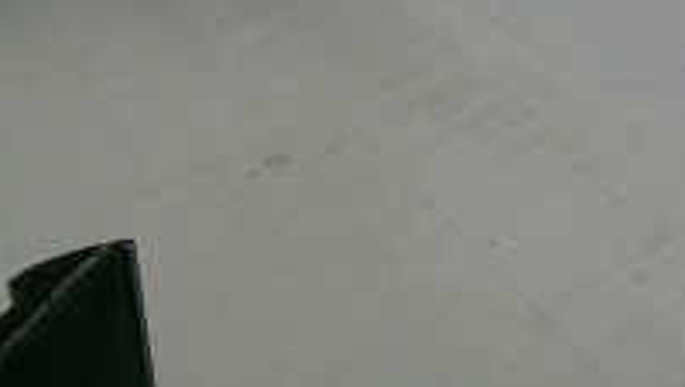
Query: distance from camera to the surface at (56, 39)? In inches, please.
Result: About 14 inches
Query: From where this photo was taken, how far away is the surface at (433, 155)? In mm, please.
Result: About 254 millimetres
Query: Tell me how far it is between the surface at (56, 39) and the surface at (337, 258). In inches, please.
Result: About 7 inches
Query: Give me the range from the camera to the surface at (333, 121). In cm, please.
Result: About 28 centimetres
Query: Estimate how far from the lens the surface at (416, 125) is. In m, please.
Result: About 0.27 metres
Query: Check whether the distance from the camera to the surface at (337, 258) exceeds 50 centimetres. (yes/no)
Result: No
